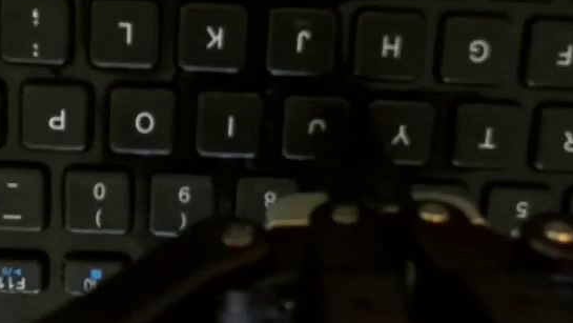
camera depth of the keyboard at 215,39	15.9 cm.
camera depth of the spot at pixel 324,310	9.9 cm.
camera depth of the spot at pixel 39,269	16.9 cm.
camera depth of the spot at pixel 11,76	15.9 cm.
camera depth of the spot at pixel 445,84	17.1 cm.
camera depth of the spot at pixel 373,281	10.6 cm.
